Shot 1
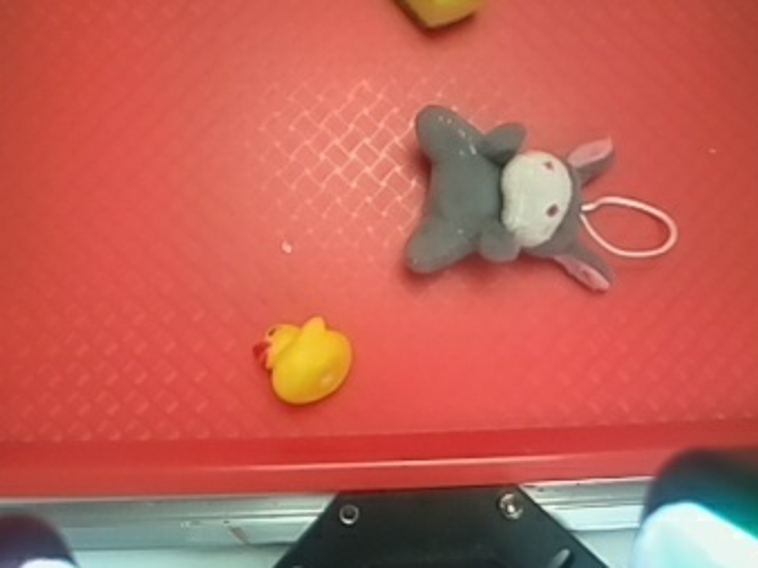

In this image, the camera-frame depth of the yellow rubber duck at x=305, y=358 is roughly 26.3 centimeters.
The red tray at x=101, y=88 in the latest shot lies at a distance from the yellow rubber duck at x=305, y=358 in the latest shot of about 13.8 centimeters.
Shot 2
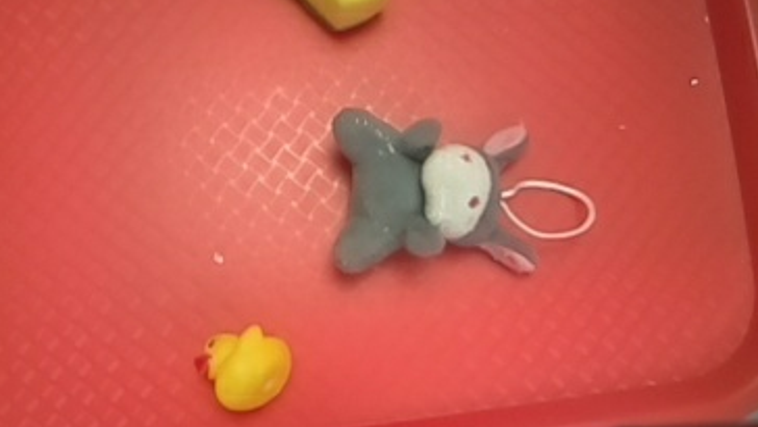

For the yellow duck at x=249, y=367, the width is 3.2 centimeters.
